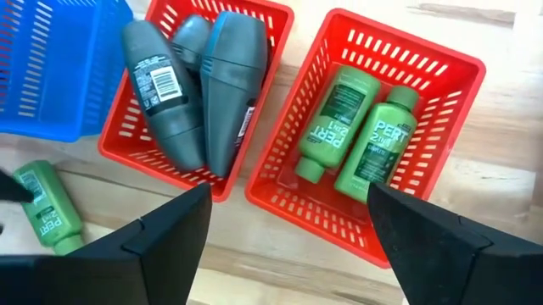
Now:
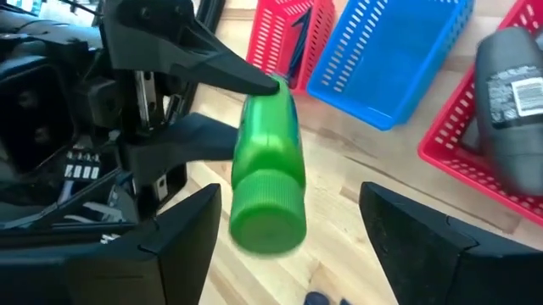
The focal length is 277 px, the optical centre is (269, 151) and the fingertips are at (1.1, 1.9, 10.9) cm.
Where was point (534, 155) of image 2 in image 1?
[175, 135]
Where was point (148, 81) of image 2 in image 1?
out of view
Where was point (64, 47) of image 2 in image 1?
out of view
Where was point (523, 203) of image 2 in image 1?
[193, 177]
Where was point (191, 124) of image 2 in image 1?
out of view
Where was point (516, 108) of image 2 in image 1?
[157, 95]
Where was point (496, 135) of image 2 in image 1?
[151, 121]
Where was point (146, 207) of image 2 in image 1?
out of view
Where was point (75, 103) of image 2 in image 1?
out of view
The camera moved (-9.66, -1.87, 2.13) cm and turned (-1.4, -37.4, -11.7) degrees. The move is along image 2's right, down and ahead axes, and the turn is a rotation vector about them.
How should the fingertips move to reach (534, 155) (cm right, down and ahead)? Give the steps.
In image 1: (175, 135)
Lens distortion: small
Corrected for the turn = (175, 135) rotated by (1.4, 37.4, 11.7) degrees = (367, 128)
Parallax in x = 367 - 534 = -167 px
Pixels from centre = 367 - 269 = 98 px
Depth = (focal length × move right - pixels from centre × move ahead) / parallax = (277 × (-9.66) - 98 × 2.13) / (-167) = (-2675.82 - 208.74) / (-167) = -2884.56 / (-167) = 17.3 cm
Right of the camera ≈ 16.8 cm
Down from the camera ≈ 0.3 cm
From the fingertips = (right, down, depth) - fingertips = (16.8, 0.3, 17.3) - (1.1, 1.9, 10.9) = (15.7, -1.6, 6.4) cm
Between the fingers? no
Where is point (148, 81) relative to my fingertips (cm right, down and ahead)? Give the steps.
In image 1: out of view, so can't triangulate
Estimated depth ≈ 16.9 cm
Right of the camera = (x - centre x) × depth / focal length = (148 - 269) × 16.9 / 277 = -7.4 cm
Down from the camera = (y - centre y) × depth / focal length = (81 - 151) × 16.9 / 277 = -4.3 cm
From the fingertips = (right, down, depth) - fingertips = (-7.4, -4.3, 16.9) - (1.1, 1.9, 10.9) = (-8.5, -6.2, 6.0) cm
Between the fingers? no
